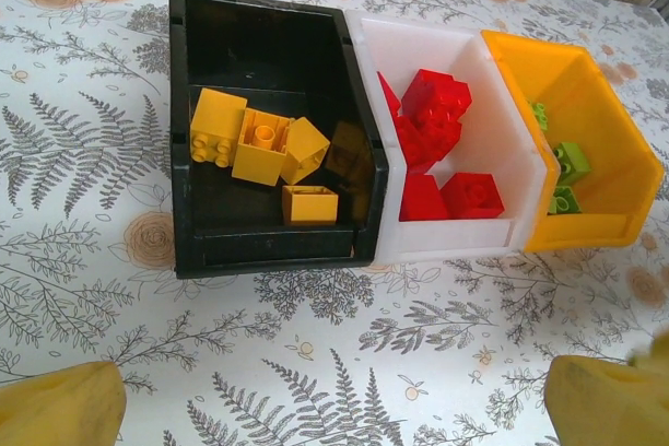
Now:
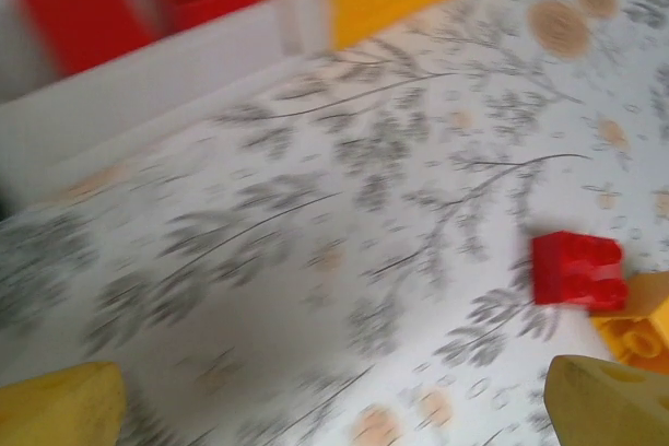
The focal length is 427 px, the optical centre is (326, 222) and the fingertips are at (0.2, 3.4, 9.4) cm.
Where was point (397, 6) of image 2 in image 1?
[560, 242]
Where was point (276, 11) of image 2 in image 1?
[506, 224]
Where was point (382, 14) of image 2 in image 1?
[551, 244]
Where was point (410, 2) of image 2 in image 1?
[567, 242]
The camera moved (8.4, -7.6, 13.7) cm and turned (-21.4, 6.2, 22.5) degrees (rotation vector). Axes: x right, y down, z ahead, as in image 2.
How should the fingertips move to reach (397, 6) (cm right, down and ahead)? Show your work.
In image 1: (560, 242)
Lens distortion: small
Without the rotation = (560, 242) rotated by (21.4, -6.2, -22.5) degrees = (480, -4)
Disparity in x = 480 - 397 = 83 px
Pixels from centre = 480 - 326 = 154 px
Depth = (focal length * move right - pixels from centre * move ahead) / disparity = (427 * 8.4 - 154 * 13.7) / 83 = (3586.8 - 2109.8) / 83 = 1477 / 83 = 17.8 cm
Right of the camera = (x - centre x) * depth / focal length = (397 - 326) * 17.8 / 427 = 3.0 cm
Down from the camera = (y - centre y) * depth / focal length = (6 - 222) * 17.8 / 427 = -9.0 cm
From the fingertips = (right, down, depth) - fingertips = (3.0, -9.0, 17.8) - (0.2, 3.4, 9.4) = (2.8, -12.4, 8.4) cm
Between the fingers? no
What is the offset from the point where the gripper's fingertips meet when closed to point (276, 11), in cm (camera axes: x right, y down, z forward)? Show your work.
In image 1: (506, 224)
Lens distortion: small
Without the rotation = (506, 224) rotated by (21.4, -6.2, -22.5) degrees = (423, -3)
Disparity in x = 423 - 276 = 147 px
Pixels from centre = 423 - 326 = 97 px
Depth = (focal length * move right - pixels from centre * move ahead) / disparity = (427 * 8.4 - 97 * 13.7) / 147 = (3586.8 - 1328.9) / 147 = 2257.9 / 147 = 15.4 cm
Right of the camera = (x - centre x) * depth / focal length = (276 - 326) * 15.4 / 427 = -1.8 cm
Down from the camera = (y - centre y) * depth / focal length = (11 - 222) * 15.4 / 427 = -7.6 cm
From the fingertips = (right, down, depth) - fingertips = (-1.8, -7.6, 15.4) - (0.2, 3.4, 9.4) = (-2.0, -11.0, 6.0) cm
Between the fingers? no
